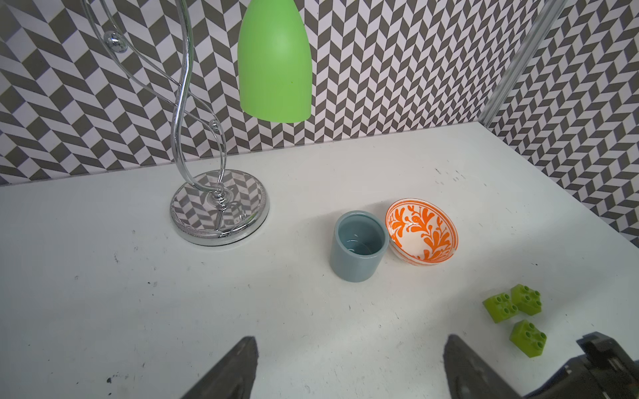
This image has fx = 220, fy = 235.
Determine where the smooth blue-grey cup lies with respect to the gripper's fingertips, reporting x, y, z in mm with camera axes x right, y forward, z up. -> [33, 252, 21]
